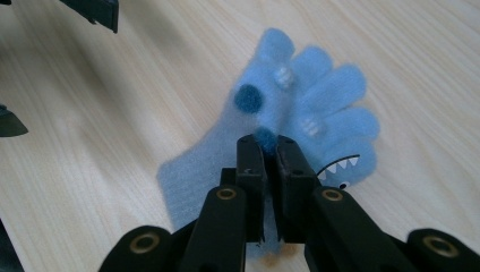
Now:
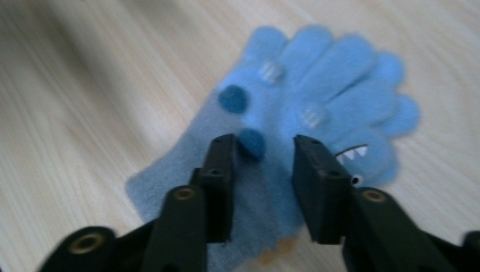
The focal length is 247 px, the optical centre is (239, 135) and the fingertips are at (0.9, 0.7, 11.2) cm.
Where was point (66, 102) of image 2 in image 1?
[83, 111]
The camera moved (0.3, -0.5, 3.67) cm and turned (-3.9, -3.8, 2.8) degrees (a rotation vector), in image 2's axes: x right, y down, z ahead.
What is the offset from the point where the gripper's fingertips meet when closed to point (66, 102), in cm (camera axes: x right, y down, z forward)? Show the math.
Same point in image 1: (83, 111)
Lens distortion: small
With the camera's turn undone = (83, 111) rotated by (3.9, 3.8, -2.8) degrees = (103, 102)
Shift in x = 103 - 66 = 37 px
Pixels from centre = 103 - 239 = -136 px
Depth = (focal length * move right - pixels from centre * move ahead) / shift = (247 * 0.3 - (-136) * 3.67) / 37 = (74.1 - (-499.12)) / 37 = 573.22 / 37 = 15.5 cm
Right of the camera = (x - centre x) * depth / focal length = (66 - 239) * 15.5 / 247 = -10.9 cm
Down from the camera = (y - centre y) * depth / focal length = (102 - 135) * 15.5 / 247 = -2.1 cm
Offset = (right, down, depth) - fingertips = (-10.9, -2.1, 15.5) - (0.9, 0.7, 11.2) = (-11.8, -2.8, 4.3) cm
Between the fingers? no
